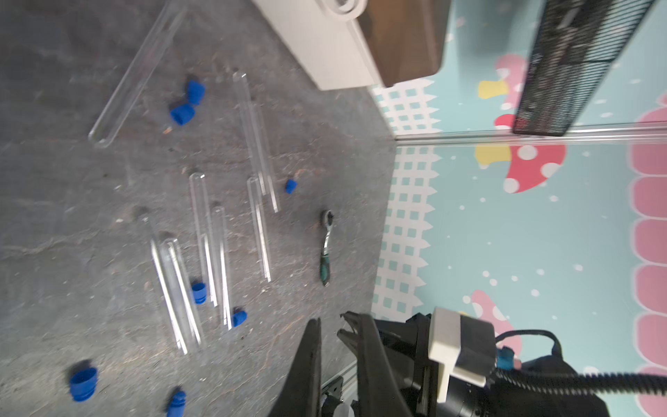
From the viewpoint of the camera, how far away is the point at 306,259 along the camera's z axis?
1.489 ft

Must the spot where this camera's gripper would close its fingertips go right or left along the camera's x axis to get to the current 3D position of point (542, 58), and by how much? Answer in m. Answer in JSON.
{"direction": "right", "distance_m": 0.275}

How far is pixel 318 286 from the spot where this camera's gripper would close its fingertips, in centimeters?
41.9

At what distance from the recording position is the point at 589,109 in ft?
1.98

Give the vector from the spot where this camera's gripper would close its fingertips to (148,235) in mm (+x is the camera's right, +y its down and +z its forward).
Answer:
(-183, -21, 131)

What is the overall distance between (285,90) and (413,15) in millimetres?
199

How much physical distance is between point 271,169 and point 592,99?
782 mm

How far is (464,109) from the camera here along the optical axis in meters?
0.70

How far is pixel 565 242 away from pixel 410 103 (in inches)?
22.24

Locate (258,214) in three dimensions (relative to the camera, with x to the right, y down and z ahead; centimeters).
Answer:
(-11.4, 1.7, 34.2)

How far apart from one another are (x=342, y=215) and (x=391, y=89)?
39.1 cm

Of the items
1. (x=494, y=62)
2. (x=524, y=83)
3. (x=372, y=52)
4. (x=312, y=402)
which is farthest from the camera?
(x=494, y=62)

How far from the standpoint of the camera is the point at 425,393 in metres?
0.23

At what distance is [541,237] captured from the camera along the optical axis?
26.12 inches

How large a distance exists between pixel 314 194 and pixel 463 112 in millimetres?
559

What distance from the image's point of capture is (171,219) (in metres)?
0.24

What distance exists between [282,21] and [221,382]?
0.46m

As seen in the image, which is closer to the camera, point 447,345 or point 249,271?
point 447,345

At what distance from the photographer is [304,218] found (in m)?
0.44

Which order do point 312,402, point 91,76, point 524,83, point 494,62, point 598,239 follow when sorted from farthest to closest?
point 598,239 → point 494,62 → point 524,83 → point 91,76 → point 312,402

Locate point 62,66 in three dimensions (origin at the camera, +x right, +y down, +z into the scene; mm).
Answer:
(-203, -94, 172)

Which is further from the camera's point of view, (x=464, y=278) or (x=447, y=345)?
(x=464, y=278)

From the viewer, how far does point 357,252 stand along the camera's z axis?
0.66 metres

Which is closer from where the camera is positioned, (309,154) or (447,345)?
(447,345)

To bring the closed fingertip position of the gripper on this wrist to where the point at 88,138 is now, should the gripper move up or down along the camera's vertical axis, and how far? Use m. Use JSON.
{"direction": "up", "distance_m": 0.099}

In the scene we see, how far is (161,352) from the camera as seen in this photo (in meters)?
0.24

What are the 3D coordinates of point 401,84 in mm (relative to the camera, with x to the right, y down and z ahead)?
(184, -312, 659)
